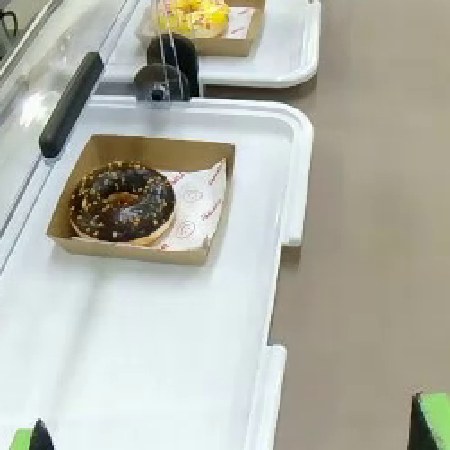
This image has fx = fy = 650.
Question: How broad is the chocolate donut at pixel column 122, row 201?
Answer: 93mm

